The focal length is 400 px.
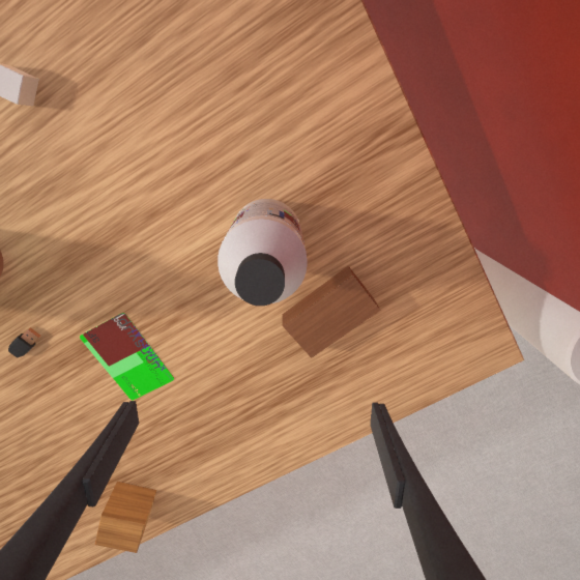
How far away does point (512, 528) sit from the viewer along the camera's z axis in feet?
5.075

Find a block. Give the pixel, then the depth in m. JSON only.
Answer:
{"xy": [329, 312], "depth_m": 0.357}

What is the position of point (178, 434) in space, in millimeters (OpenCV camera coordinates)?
(-120, 156, 436)

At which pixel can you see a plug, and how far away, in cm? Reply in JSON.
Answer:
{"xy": [23, 343], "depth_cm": 38.0}

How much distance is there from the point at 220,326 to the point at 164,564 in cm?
164.2

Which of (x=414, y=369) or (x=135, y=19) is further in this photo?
(x=414, y=369)

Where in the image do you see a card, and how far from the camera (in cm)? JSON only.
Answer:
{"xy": [126, 356], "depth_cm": 39.9}

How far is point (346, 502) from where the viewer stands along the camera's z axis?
1.481 meters

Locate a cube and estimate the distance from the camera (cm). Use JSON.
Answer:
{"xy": [125, 517], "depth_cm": 42.3}

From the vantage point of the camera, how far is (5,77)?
290 millimetres

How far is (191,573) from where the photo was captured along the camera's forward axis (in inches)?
63.13

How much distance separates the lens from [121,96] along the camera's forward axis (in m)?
0.315

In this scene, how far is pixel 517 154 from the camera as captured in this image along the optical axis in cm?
34.2

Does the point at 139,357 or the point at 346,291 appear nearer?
the point at 346,291

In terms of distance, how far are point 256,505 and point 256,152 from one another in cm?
146.3

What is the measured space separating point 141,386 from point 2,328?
0.140 metres

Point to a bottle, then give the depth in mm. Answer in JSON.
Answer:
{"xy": [263, 253], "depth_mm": 246}

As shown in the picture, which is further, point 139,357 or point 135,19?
point 139,357

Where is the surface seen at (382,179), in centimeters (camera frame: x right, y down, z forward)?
(7.9, -9.4, 34.2)

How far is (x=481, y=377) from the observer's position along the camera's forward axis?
41.7 centimetres

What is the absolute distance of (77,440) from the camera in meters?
0.436

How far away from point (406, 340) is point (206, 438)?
23.8 cm
